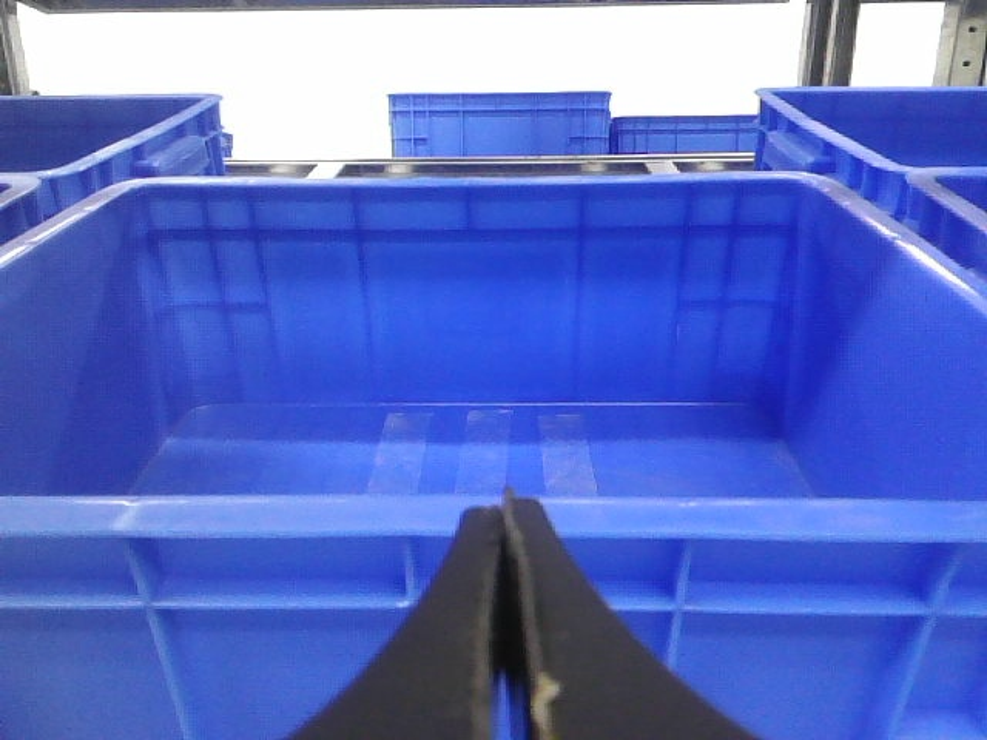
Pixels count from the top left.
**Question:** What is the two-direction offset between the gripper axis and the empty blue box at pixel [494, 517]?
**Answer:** Left 0.2 cm / up 1.2 cm.

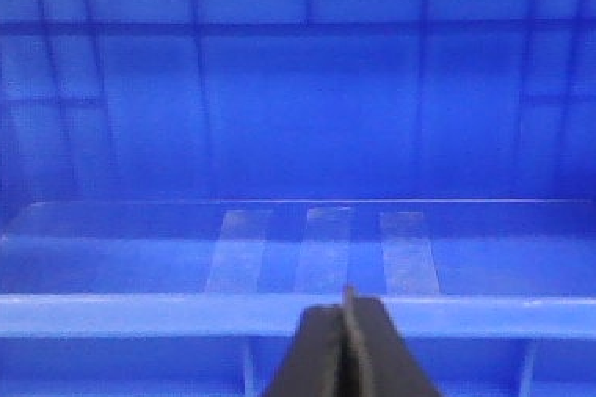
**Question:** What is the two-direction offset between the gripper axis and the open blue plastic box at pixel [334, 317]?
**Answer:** Left 0.2 cm / up 1.2 cm.

